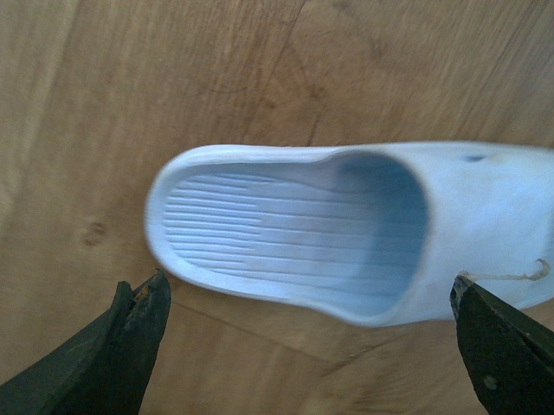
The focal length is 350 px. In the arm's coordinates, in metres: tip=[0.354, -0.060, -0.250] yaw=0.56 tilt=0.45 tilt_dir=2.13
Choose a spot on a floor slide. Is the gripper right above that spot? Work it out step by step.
Floor slide: pixel (294, 228)
Where the gripper would land: (289, 237)
Offset right in the image: about 0.002 m
Offset up in the image: about 0.006 m
Image right, in the arm's axes = (cos(yaw), sin(yaw)) = (cos(0.56), sin(0.56)) = (0.847, 0.531)
Image up, in the arm's axes = (-sin(yaw), cos(yaw)) = (-0.531, 0.847)
Move = offset right * image right + offset up * image up = 0.002 * (0.847, 0.531) + 0.006 * (-0.531, 0.847) = (-0.001, 0.006) m
Target = tip + move = (0.354, -0.060) + (-0.001, 0.006) = (0.353, -0.054) m
Length of the move = sqrt((-0.001)^2 + 0.006^2) = 0.006 m
Lined up (within 0.02 m)? 0.006 < 0.02, so yes
